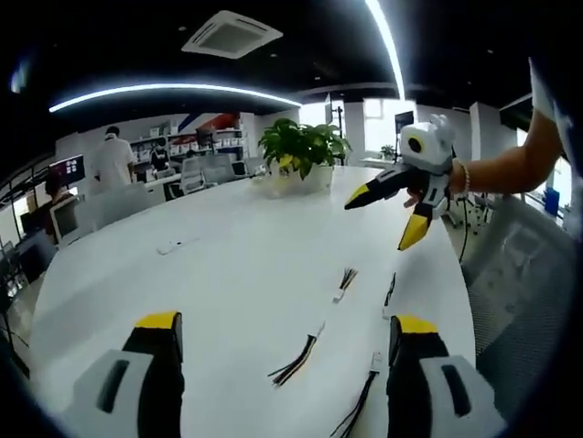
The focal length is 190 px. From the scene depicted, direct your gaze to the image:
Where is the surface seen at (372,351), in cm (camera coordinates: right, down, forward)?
(8.7, 13.8, 15.5)

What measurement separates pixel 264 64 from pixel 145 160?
12.306 feet

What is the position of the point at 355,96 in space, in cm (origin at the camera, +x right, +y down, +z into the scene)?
(188.8, -362.2, 464.8)

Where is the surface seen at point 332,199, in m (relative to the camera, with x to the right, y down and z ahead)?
(0.153, -0.074, 0.705)

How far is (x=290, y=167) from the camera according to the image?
2.462 feet

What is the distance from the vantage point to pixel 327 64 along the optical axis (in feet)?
10.47

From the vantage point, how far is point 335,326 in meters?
0.20

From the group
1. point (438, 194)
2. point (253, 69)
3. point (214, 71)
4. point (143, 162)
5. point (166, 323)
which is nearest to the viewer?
point (166, 323)

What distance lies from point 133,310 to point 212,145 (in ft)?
14.76

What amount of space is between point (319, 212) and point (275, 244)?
22.6cm

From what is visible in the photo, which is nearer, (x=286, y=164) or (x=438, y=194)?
(x=438, y=194)

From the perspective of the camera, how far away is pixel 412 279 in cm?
25.4

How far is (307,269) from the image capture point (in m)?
0.31

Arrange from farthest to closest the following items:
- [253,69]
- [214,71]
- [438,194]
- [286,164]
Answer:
[253,69] → [214,71] → [286,164] → [438,194]

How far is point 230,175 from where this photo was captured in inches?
103.63

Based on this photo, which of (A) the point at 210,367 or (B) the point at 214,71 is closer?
(A) the point at 210,367

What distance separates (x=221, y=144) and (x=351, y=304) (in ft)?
21.22

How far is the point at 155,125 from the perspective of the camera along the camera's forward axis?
3.95 meters

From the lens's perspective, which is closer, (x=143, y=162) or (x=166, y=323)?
(x=166, y=323)

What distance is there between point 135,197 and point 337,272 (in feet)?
3.27

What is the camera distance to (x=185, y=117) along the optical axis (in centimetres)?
473.2

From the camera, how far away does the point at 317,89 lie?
4.81 metres

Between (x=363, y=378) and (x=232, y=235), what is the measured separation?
16.03 inches
